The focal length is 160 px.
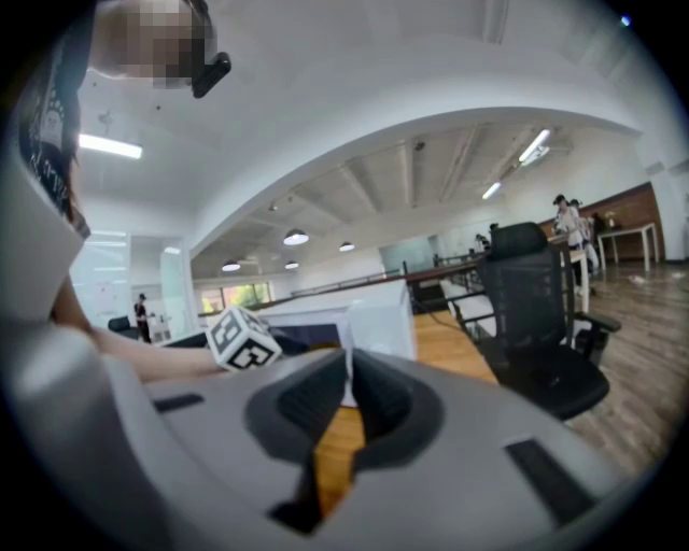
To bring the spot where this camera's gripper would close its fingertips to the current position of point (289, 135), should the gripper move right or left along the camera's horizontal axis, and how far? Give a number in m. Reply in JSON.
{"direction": "left", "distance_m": 0.637}

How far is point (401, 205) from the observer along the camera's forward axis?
5707 millimetres

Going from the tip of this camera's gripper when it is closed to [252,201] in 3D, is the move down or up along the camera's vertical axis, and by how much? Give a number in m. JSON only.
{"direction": "up", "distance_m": 0.844}

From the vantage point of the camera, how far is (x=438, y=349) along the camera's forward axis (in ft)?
1.557

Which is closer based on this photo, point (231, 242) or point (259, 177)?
point (259, 177)

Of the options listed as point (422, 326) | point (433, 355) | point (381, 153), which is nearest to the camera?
point (433, 355)

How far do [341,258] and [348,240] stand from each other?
0.754m

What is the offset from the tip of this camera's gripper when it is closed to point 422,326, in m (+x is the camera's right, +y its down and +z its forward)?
(0.355, 0.213, 0.592)

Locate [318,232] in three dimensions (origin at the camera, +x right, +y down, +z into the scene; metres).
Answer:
(-1.209, -1.488, 6.331)

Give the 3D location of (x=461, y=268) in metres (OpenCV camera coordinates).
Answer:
(0.683, -0.009, 0.864)

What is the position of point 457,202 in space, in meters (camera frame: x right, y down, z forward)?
(3.975, -2.463, 5.031)

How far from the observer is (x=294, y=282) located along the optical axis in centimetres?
667.0

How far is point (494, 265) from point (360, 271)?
5253 mm

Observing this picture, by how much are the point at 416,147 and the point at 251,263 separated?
5852mm

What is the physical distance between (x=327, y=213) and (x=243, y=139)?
3.673 m

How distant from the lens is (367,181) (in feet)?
14.280

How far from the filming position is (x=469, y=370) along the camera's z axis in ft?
1.060

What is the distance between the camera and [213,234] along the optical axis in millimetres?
2029

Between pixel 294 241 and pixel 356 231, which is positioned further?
pixel 356 231

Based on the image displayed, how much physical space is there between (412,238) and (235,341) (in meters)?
6.095

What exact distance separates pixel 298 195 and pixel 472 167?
16.388 feet

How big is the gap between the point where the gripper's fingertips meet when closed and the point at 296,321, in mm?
260

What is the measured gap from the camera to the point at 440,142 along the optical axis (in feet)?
9.136

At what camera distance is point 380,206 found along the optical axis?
5.851 m

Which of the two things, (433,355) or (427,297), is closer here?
(433,355)

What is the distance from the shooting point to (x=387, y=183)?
4.566 meters

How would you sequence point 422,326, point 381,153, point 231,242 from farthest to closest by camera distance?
point 231,242
point 381,153
point 422,326
